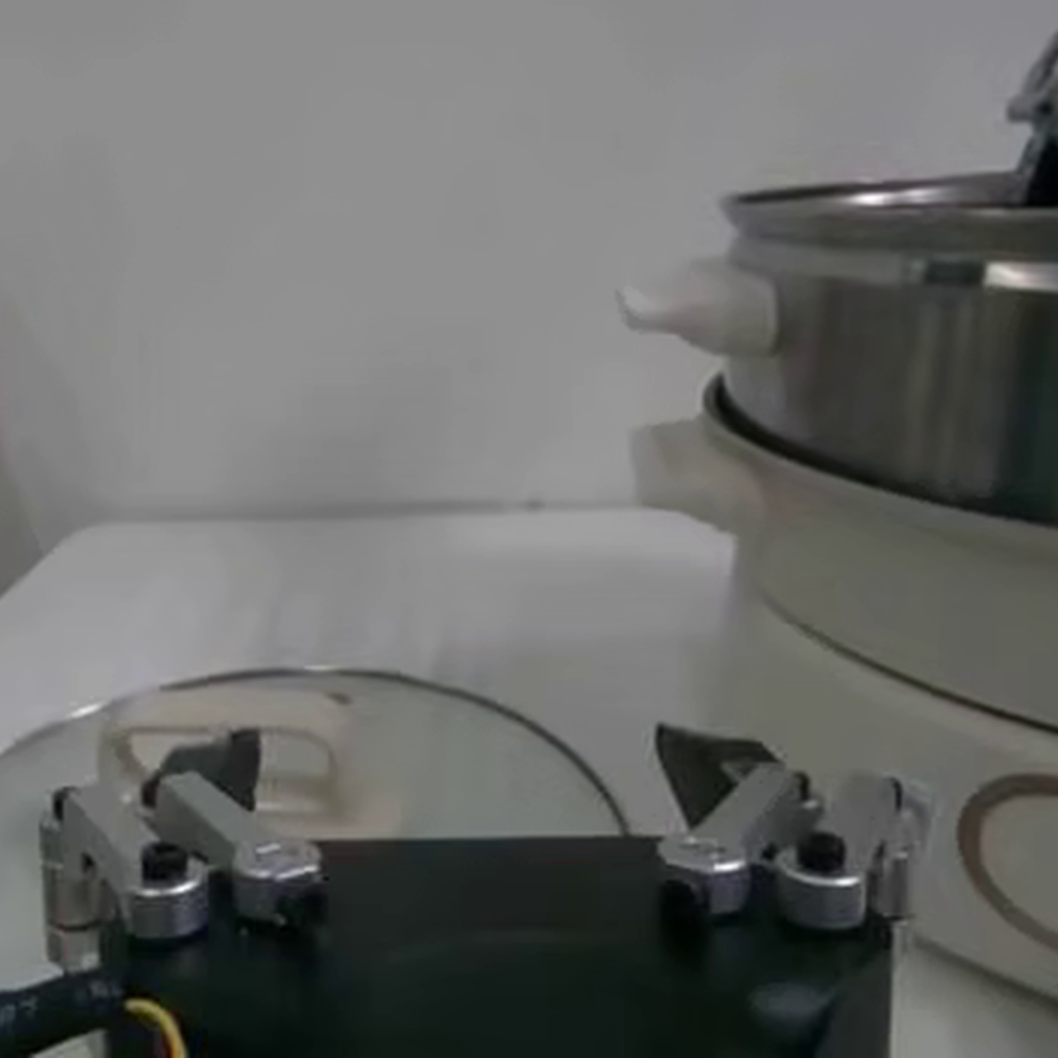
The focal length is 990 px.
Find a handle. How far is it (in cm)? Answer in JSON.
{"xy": [706, 305], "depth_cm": 30.9}
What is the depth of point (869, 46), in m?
0.590
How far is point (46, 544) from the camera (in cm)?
74.0
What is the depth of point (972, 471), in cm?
25.0
